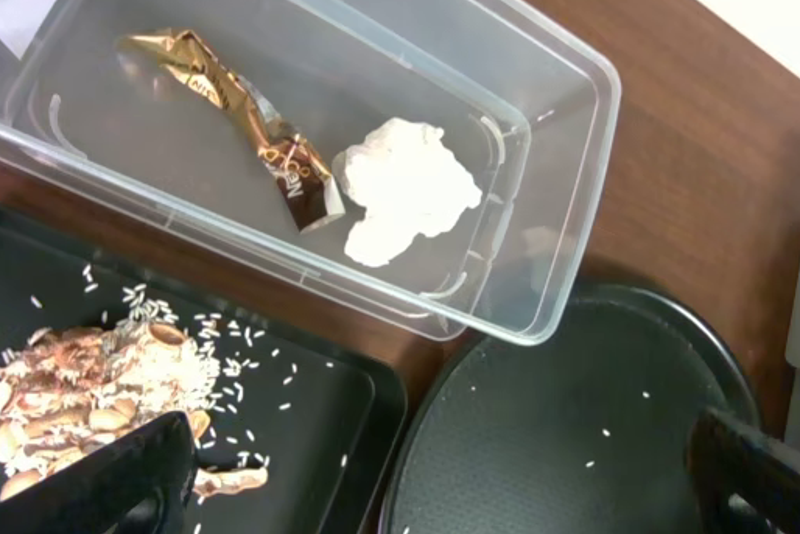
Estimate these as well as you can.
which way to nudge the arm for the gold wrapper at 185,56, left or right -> left
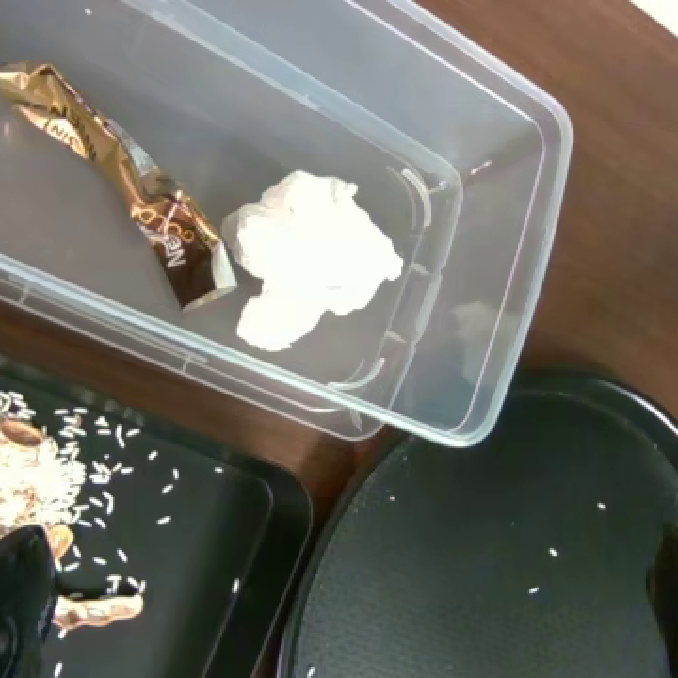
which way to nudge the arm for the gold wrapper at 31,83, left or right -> left
